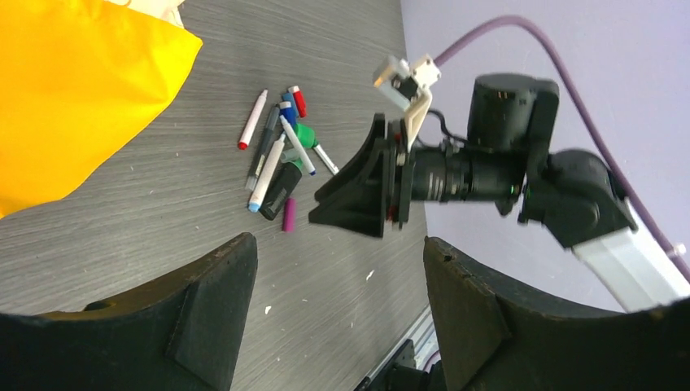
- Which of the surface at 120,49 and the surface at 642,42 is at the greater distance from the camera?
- The surface at 642,42.
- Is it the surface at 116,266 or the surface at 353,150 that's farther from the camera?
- The surface at 353,150.
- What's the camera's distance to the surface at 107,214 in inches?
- Around 10.7 inches.
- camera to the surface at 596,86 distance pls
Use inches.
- Around 25.2 inches.
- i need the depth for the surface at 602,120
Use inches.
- Around 25.4 inches.
